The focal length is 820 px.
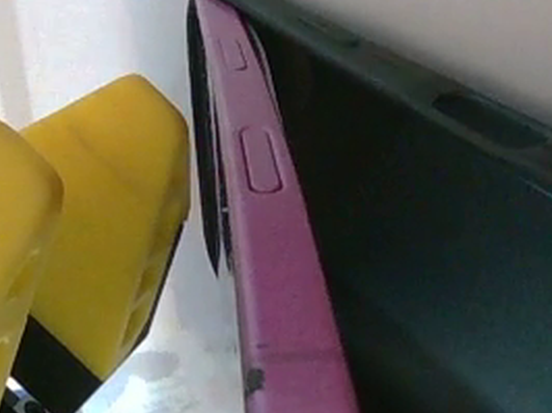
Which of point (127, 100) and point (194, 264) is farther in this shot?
point (194, 264)

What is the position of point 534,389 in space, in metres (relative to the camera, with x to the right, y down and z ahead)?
(0.033, 0.023, 0.102)

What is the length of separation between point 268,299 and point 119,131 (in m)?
0.087

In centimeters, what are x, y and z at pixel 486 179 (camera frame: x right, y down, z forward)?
(2.6, -0.3, 10.2)

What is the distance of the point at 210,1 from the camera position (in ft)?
0.538

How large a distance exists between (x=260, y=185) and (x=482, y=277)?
0.034 m

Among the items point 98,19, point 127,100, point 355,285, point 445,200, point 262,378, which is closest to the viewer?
point 262,378

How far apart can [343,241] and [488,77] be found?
0.036 metres

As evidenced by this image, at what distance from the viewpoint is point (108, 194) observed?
0.522 feet

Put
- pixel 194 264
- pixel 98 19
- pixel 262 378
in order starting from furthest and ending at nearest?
pixel 98 19 → pixel 194 264 → pixel 262 378

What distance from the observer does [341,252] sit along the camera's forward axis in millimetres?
134

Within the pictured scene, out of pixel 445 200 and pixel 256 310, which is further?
pixel 445 200

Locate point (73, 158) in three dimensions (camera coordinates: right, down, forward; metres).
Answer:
(-0.039, -0.009, 0.159)

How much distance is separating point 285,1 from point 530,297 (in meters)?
0.085

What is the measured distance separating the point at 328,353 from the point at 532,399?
0.045 m

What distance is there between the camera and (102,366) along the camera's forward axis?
17.2 cm

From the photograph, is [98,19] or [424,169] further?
[98,19]

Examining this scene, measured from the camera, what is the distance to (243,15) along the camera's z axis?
0.500ft

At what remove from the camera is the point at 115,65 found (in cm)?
28.2

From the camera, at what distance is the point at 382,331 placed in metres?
0.129

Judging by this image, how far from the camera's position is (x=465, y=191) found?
0.346 ft

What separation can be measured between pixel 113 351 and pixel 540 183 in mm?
106

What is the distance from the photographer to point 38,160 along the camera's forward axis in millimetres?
107
